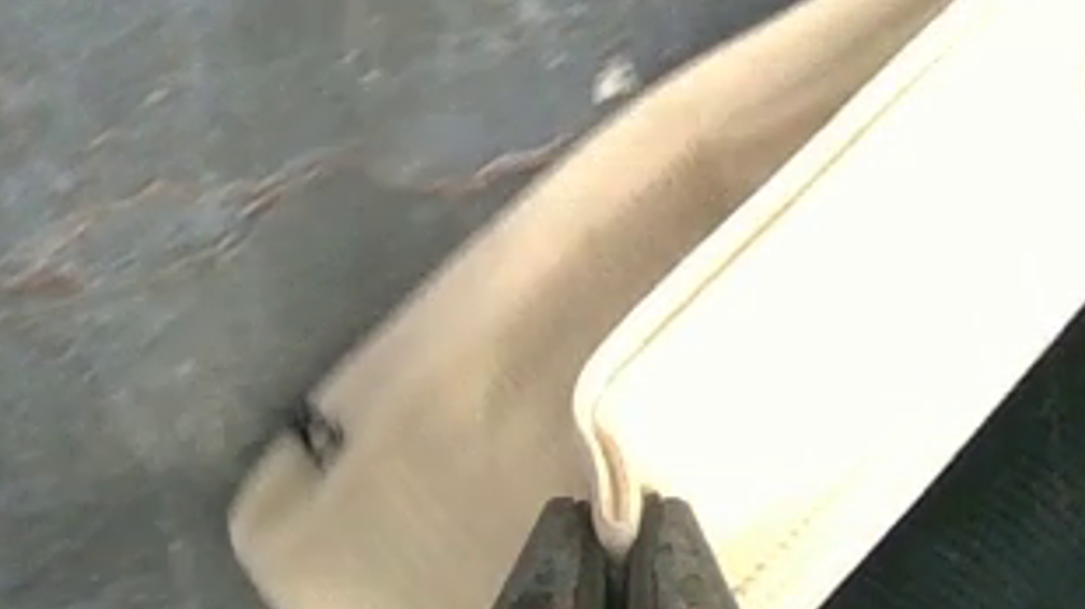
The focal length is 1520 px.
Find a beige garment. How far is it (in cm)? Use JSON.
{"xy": [869, 176], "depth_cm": 15.6}
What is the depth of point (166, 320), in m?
0.156
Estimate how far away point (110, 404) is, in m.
0.153
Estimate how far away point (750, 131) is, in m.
0.175
